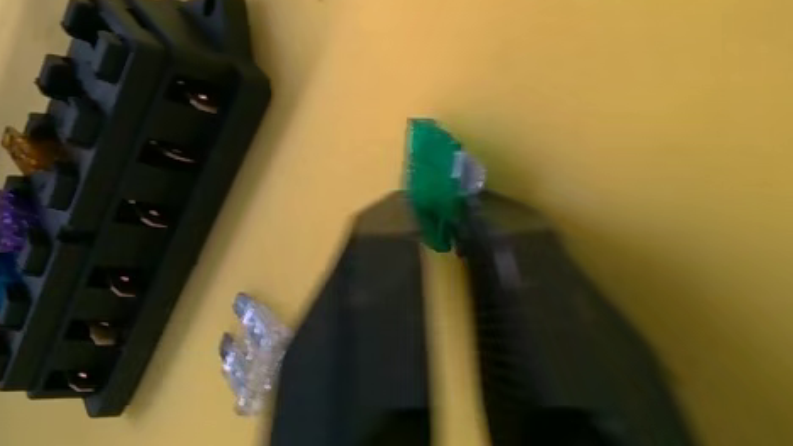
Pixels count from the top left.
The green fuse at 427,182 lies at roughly 4 inches from the camera.
